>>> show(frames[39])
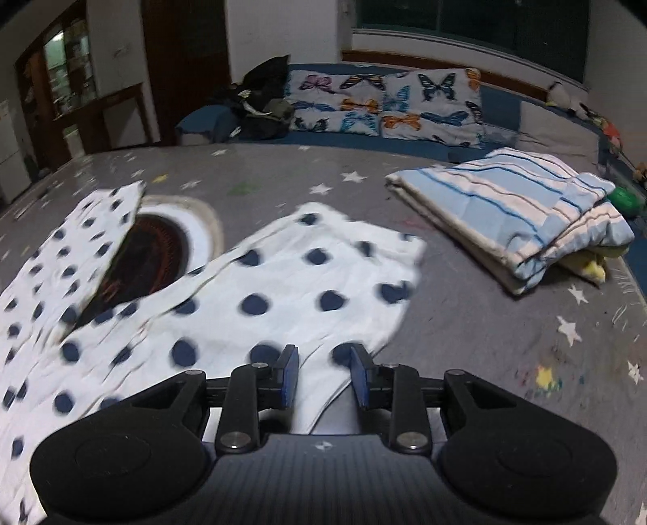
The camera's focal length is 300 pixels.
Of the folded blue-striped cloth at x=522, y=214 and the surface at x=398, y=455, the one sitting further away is the folded blue-striped cloth at x=522, y=214.
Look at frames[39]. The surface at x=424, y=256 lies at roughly 10 inches from the camera.
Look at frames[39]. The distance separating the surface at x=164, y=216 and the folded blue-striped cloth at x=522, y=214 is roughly 14 inches.
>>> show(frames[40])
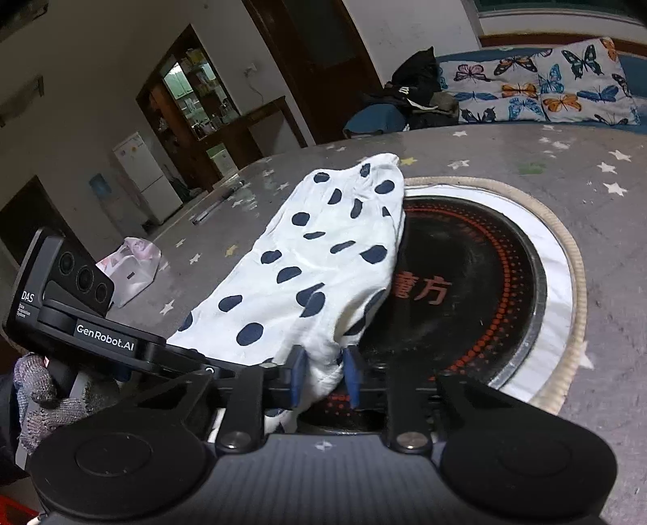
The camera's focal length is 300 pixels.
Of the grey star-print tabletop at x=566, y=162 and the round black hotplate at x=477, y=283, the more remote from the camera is the grey star-print tabletop.
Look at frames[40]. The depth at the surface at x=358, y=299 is 7 inches.
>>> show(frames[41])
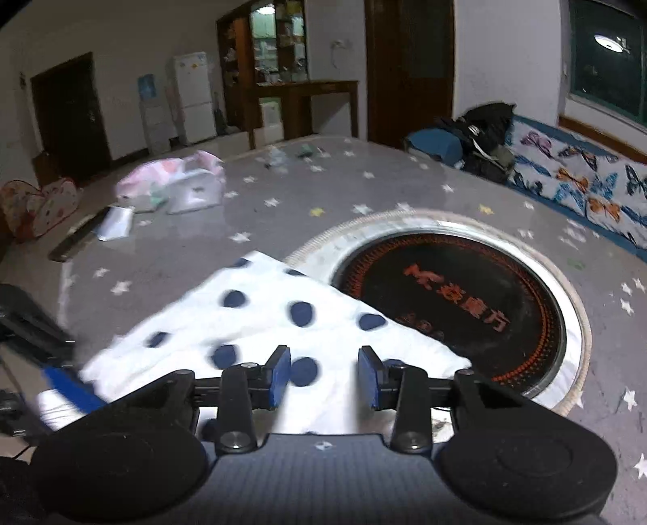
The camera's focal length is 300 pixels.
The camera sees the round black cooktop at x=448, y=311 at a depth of 10 inches.
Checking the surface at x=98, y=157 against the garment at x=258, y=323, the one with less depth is the garment at x=258, y=323.
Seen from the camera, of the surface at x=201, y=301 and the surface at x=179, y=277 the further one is the surface at x=179, y=277.
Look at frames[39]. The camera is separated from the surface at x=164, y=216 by 12 inches.
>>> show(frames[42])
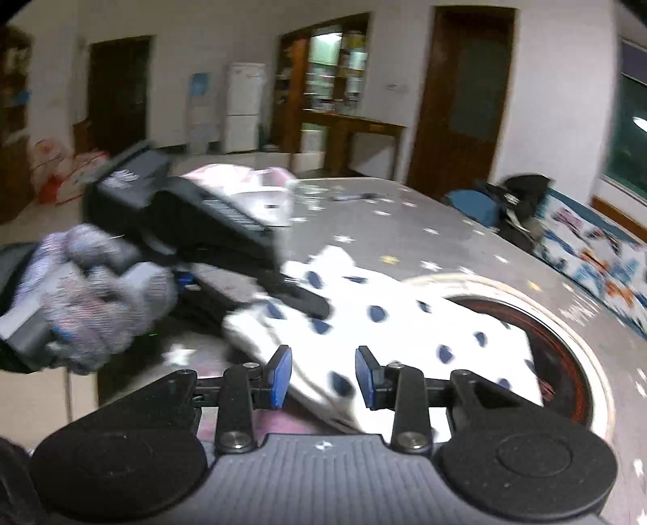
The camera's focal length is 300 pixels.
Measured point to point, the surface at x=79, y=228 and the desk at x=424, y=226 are 20 inches apart.
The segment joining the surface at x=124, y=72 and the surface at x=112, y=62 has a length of 11 inches.
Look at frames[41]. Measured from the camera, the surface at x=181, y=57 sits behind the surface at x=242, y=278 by 109 inches.
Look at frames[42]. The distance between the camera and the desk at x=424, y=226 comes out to 20 inches.
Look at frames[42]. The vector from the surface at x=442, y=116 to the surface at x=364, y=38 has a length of 55 inches.
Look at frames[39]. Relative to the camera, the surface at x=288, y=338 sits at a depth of 7 inches.
